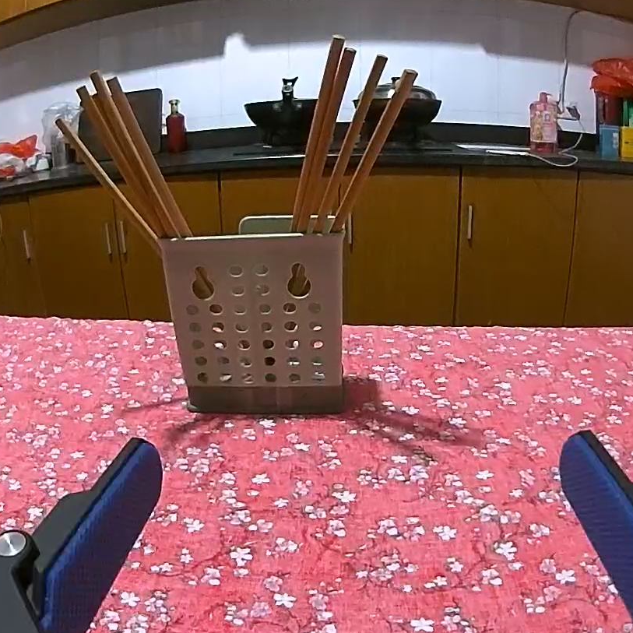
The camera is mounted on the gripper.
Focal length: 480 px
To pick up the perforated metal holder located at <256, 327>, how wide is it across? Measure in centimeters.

About 12.6 cm across.

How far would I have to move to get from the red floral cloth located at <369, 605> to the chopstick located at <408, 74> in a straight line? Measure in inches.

Best guess: 11.3 in.

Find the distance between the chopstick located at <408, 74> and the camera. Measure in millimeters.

258 mm, roughly.

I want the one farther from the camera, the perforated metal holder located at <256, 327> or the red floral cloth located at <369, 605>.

The perforated metal holder lies farther out.

